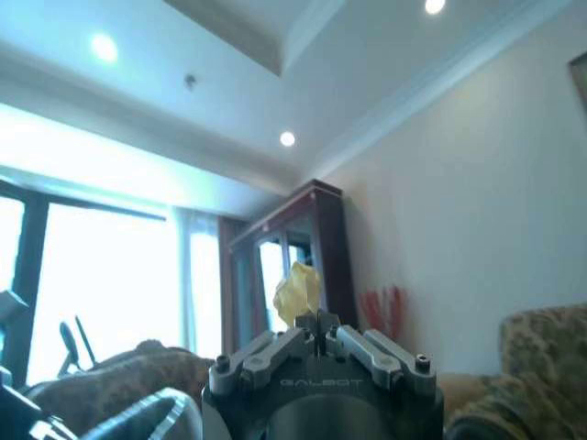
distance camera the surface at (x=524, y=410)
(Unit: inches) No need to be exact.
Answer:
46
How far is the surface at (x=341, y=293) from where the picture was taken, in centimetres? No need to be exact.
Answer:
261
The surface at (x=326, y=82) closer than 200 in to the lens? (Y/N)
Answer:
Y
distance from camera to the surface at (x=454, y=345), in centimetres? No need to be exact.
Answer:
207
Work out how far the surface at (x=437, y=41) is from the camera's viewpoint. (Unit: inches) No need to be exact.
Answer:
87
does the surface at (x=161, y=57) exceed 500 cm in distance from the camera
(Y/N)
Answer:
N
